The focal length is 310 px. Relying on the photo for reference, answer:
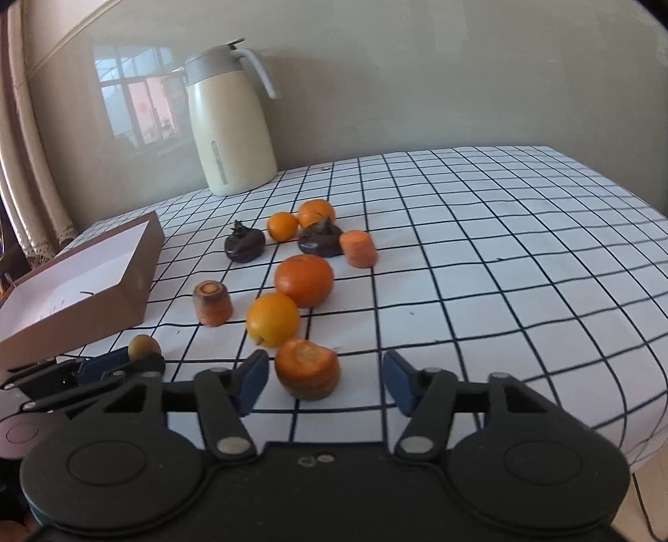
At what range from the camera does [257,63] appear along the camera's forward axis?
15.91 inches

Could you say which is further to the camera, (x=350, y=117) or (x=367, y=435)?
(x=350, y=117)

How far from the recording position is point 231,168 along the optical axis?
48.3 centimetres

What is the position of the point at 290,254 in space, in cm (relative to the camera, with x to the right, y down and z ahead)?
(-3.6, -2.7, 30.3)

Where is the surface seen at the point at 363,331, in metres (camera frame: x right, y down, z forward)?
(0.024, 0.032, 0.201)

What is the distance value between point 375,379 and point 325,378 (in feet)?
0.10

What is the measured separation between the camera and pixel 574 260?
8.21 inches

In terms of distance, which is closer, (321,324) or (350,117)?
(321,324)

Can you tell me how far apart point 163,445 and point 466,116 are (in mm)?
662

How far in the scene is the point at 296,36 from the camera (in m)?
0.44

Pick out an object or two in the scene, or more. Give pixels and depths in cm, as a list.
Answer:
- carrot chunk (307, 367): 15.6 cm

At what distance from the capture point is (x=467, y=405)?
8.1 cm

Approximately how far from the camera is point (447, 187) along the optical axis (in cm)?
37.8

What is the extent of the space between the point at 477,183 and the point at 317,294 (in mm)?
303

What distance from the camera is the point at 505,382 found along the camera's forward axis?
0.262 feet

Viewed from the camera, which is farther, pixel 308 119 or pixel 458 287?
pixel 308 119

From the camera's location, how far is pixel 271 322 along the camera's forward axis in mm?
187

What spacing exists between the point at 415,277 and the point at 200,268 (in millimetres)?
221
